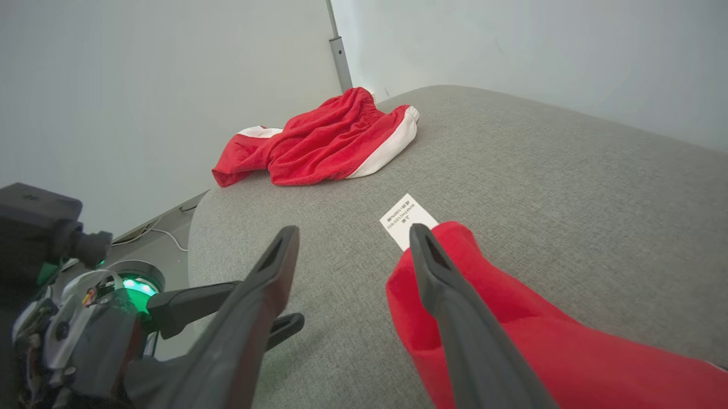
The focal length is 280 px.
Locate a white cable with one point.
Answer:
[162,231]

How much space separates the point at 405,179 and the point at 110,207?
3.478 ft

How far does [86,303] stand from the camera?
12.3 cm

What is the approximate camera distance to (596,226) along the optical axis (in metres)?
0.178

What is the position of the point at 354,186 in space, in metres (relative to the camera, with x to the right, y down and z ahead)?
(-0.009, -0.018, 0.281)

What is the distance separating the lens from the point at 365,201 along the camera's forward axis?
257 millimetres

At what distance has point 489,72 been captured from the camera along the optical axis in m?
0.558

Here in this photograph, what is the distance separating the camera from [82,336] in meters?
0.110

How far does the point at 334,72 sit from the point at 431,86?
588mm

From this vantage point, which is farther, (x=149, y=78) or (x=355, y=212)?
(x=149, y=78)

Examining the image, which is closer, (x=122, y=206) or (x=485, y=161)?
(x=485, y=161)

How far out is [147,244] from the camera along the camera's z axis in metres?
1.078

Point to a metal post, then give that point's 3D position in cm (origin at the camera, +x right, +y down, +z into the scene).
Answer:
(339, 49), at (-8.1, -53.0, 94.4)

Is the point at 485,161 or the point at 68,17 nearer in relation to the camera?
the point at 485,161

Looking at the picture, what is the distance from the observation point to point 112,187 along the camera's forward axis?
864 mm

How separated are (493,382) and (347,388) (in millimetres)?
123

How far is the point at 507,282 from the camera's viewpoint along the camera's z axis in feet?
0.440

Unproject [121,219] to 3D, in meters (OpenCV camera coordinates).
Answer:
(-0.810, 0.049, 0.915)

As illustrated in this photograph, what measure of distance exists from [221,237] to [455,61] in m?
0.597
